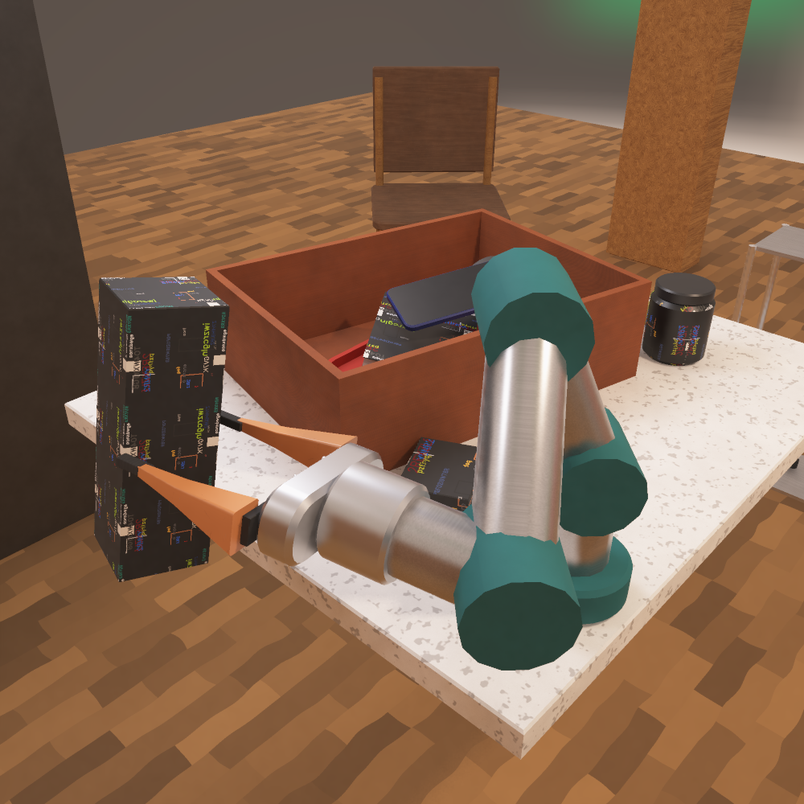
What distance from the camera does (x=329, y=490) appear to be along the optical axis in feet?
1.70

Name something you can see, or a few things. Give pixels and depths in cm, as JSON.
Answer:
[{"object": "box", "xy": [156, 416], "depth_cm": 56.3}]

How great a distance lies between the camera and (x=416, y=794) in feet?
4.77

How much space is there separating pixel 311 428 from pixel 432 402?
0.12 m

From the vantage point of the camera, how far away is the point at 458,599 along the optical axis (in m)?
0.48

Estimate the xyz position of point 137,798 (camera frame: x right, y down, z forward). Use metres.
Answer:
(-0.455, 0.684, 1.444)

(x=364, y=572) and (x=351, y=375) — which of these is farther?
(x=351, y=375)

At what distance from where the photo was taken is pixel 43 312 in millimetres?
1810

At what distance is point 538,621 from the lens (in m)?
0.47

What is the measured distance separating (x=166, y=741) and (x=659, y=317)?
1.17 meters

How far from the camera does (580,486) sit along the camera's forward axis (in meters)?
0.59

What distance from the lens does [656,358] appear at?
1.01 meters

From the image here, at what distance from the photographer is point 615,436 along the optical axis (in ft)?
1.99

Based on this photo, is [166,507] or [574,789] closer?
[166,507]

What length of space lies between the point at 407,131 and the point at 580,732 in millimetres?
2043

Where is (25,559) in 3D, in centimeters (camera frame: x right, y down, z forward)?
(-88.0, 36.9, 195.8)

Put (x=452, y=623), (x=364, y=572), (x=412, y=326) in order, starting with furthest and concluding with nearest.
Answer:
(x=412, y=326) → (x=452, y=623) → (x=364, y=572)

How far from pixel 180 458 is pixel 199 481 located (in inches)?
1.02
